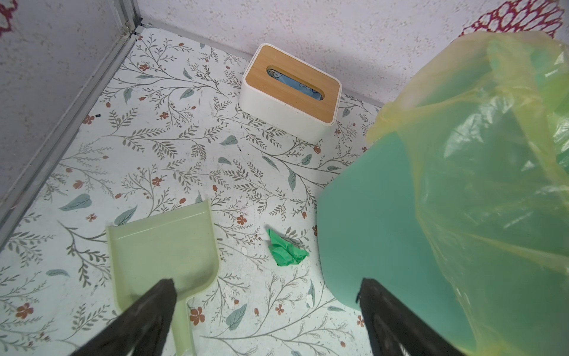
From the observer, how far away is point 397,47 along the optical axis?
43.0 centimetres

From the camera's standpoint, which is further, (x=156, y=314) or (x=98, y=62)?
(x=98, y=62)

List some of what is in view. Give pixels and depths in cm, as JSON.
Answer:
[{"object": "pale green dustpan", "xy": [160, 246], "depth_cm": 27.1}, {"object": "bin", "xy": [369, 230], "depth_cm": 20.9}]

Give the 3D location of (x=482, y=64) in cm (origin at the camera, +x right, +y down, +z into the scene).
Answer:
(13.1, -6.4, 12.1)

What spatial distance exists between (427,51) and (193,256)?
1.947 ft

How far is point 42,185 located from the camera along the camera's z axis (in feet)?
0.87

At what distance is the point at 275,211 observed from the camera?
330 mm

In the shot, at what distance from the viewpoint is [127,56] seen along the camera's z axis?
1.223ft

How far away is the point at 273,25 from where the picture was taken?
0.43m

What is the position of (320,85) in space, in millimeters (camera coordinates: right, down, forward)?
(102, -166, 386)

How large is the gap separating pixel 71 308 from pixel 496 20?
782mm

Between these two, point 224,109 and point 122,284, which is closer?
point 122,284

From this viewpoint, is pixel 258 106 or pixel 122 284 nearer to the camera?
pixel 122 284

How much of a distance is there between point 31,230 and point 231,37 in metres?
0.47

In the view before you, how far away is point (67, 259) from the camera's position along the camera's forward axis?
0.24m

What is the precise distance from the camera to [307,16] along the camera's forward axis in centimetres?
40.5

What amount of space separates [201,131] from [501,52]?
34.7 centimetres

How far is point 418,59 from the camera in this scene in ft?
1.47
